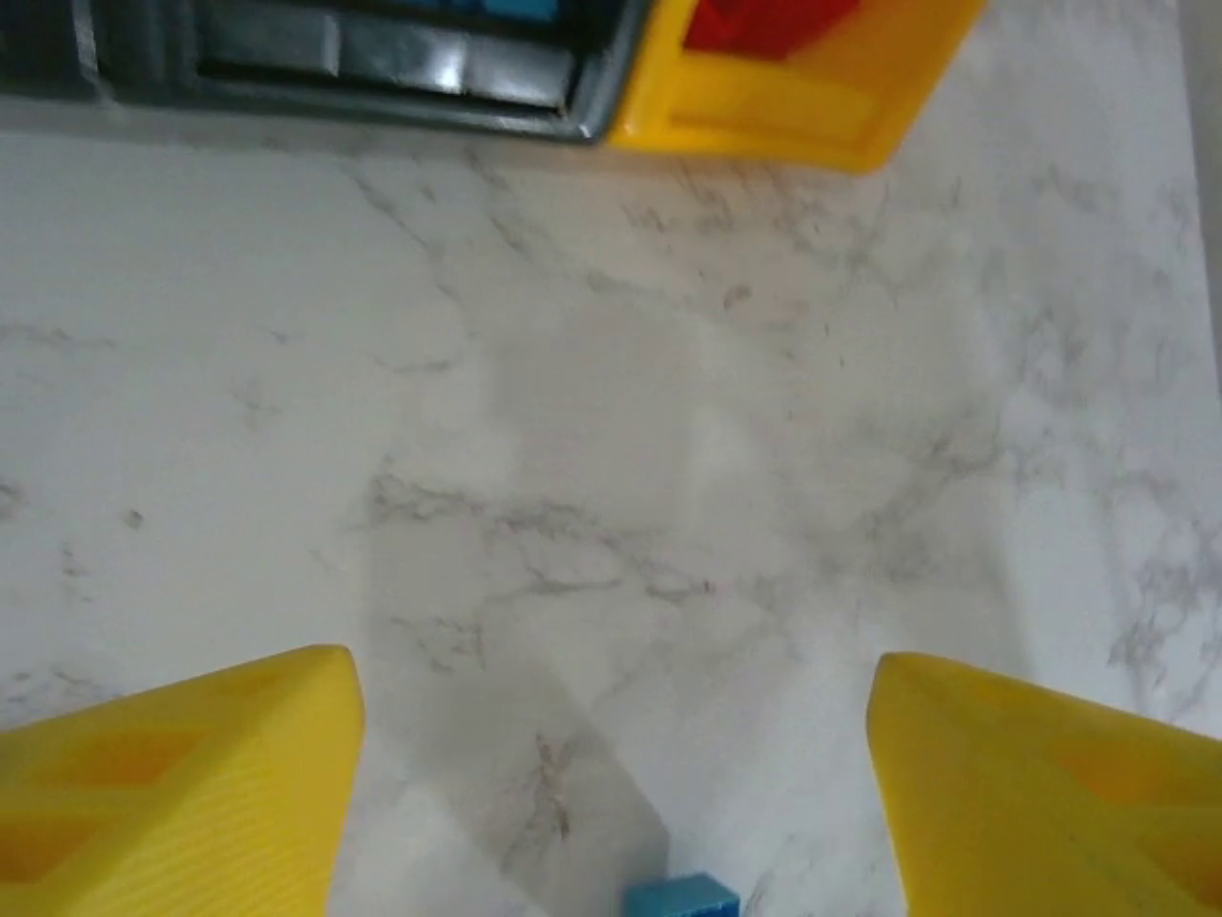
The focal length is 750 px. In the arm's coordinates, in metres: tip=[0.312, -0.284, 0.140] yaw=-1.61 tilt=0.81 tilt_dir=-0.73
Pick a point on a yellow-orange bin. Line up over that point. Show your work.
Yellow-orange bin: at (833, 106)
Spot straight below the gripper: (358, 591)
Error right in the image ≈ 0.135 m
Error up in the image ≈ 0.156 m
Image right, in the arm's axes = (cos(yaw), sin(yaw)) = (cos(-1.61), sin(-1.61)) = (-0.039, -0.999)
Image up, in the arm's axes = (-sin(yaw), cos(yaw)) = (0.999, -0.039)
Move = error right × image right + error up × image up = 0.135 × (-0.039, -0.999) + 0.156 × (0.999, -0.039) = (0.151, -0.141) m
Goal = tip + move = (0.312, -0.284) + (0.151, -0.141) = (0.463, -0.425) m
Length of the move = √(0.151² + (-0.141)²) = 0.207 m
Lined up to begin with (within 0.02 m)? 0.207 ≥ 0.02, so no
